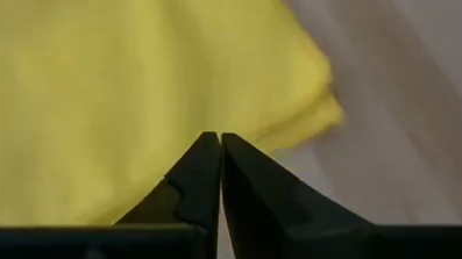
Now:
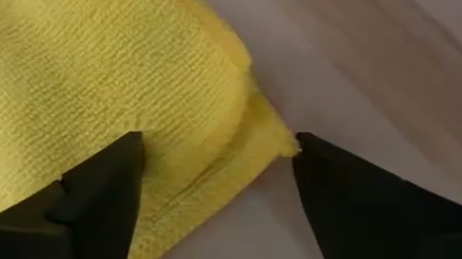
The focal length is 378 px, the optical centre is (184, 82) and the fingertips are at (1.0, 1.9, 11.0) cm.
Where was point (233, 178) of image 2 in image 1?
[304, 130]
